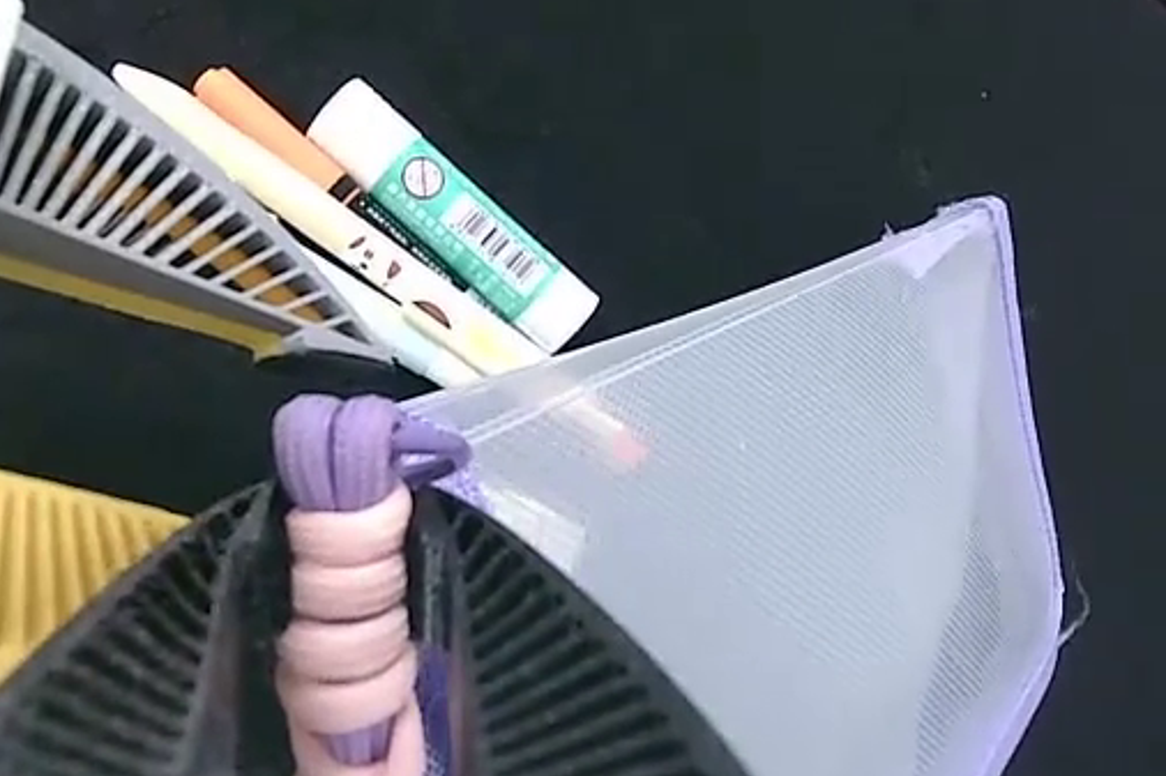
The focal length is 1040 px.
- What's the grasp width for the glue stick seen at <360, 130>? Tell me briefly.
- Measured across, the glue stick seen at <360, 130> comes to 1.9 centimeters.
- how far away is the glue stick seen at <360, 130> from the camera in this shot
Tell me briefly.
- The glue stick seen at <360, 130> is at a depth of 24.8 centimeters.
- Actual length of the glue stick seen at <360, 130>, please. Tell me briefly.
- Judging from the image, the glue stick seen at <360, 130> is about 8.2 centimeters long.
